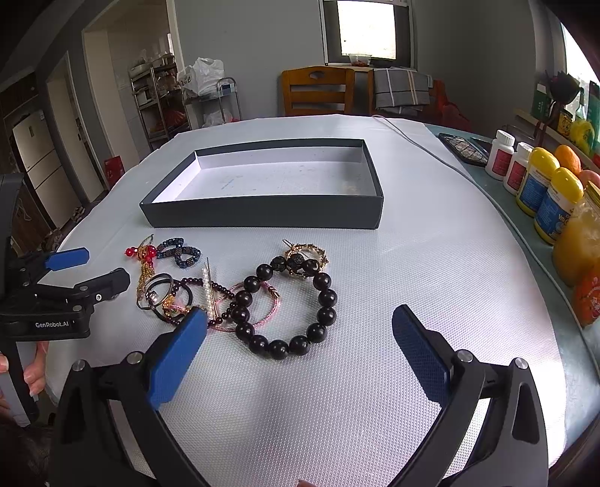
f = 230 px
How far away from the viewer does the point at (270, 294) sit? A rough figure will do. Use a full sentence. In this image, the depth of the point at (270, 294) is roughly 0.19 m.
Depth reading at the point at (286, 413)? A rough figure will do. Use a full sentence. The photo places the point at (286, 413) at a depth of 0.12 m.
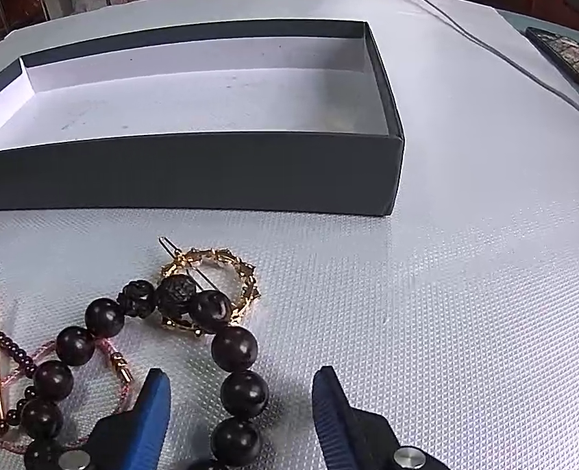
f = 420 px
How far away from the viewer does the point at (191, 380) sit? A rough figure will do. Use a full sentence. In this image, the depth of the point at (191, 380) is roughly 0.13 m.
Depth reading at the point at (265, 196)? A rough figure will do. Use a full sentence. The photo places the point at (265, 196) at a depth of 0.18 m.
